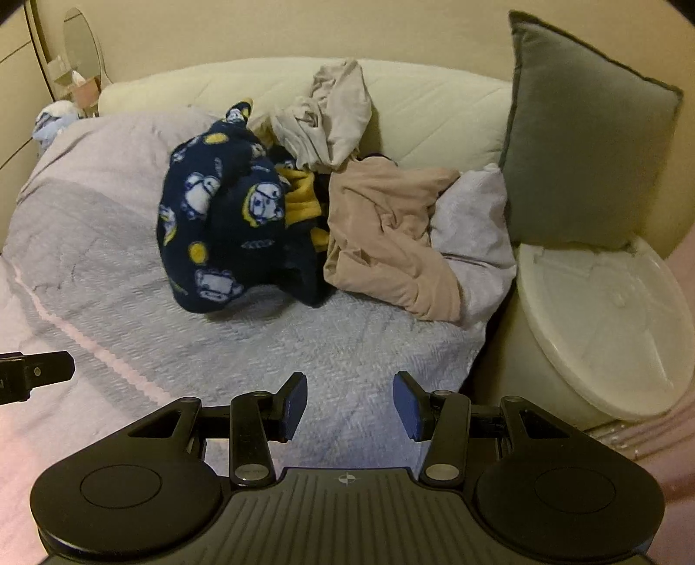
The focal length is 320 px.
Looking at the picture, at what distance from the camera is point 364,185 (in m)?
0.445

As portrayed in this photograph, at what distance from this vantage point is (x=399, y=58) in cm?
54.3

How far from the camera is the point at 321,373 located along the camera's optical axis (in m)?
0.402

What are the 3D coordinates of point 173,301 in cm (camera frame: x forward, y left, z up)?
(50.2, 28.5, 0.6)

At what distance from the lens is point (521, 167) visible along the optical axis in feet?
1.434

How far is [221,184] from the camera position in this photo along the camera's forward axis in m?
0.352

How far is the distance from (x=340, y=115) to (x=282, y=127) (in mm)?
99

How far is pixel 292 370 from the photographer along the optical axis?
41.3 centimetres

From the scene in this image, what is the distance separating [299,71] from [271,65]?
0.089 m

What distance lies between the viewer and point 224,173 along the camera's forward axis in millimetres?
352

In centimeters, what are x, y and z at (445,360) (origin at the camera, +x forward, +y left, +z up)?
(42.5, -14.5, -7.6)

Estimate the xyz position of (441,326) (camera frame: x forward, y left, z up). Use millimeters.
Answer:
(440, -144, -30)

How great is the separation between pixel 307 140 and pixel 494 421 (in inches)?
18.81

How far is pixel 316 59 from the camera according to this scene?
21.45 inches

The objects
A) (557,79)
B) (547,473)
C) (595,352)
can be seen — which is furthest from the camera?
(595,352)

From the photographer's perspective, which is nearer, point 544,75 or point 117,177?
point 544,75

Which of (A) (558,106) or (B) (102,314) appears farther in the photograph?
(B) (102,314)

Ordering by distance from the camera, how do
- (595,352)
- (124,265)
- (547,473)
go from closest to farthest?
1. (547,473)
2. (595,352)
3. (124,265)

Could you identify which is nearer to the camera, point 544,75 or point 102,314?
point 544,75

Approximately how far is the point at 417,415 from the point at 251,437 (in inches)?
1.94

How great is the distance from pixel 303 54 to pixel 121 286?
0.666 meters

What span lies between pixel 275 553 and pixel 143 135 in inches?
33.00

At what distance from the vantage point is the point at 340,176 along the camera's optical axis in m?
0.462
